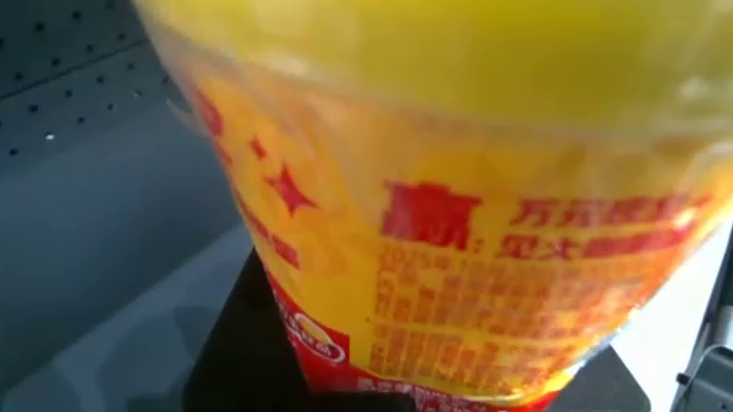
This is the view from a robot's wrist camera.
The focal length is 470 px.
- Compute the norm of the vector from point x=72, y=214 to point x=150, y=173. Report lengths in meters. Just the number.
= 0.059
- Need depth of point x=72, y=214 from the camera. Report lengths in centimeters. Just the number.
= 29.9
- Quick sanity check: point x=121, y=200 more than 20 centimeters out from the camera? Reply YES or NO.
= YES
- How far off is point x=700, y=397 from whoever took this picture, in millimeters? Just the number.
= 414
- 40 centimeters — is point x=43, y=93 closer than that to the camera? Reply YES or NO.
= YES
